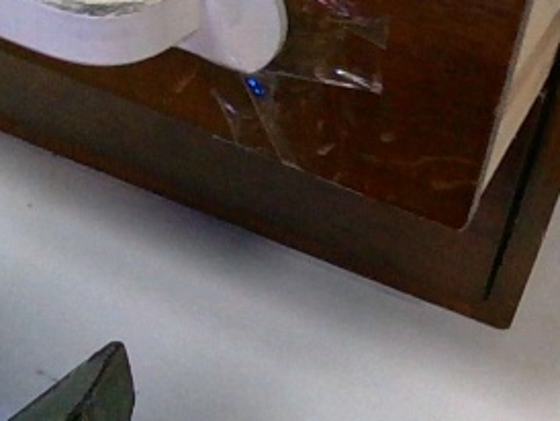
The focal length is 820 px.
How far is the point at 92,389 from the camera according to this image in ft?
0.306

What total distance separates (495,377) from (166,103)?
179 mm

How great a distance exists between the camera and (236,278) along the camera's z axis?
355 millimetres

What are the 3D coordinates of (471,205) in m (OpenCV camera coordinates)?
(0.046, -0.001, 0.194)

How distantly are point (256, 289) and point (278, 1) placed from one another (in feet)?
0.611

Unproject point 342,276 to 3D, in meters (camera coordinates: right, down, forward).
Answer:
(0.028, 0.029, 0.359)

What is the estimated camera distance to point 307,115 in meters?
0.202

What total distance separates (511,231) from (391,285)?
6.7 centimetres

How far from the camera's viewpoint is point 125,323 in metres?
0.334

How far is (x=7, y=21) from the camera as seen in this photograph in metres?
0.183

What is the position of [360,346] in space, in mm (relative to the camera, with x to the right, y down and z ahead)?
(33, 55, 331)

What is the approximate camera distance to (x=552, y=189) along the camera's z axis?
28.7cm

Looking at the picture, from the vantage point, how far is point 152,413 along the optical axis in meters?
0.303

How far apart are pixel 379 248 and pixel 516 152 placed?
8.2 centimetres

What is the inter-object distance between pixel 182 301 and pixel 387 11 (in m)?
0.199

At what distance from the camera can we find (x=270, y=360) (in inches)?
12.70

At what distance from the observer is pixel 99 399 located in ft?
0.309

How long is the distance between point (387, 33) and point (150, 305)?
0.648 ft
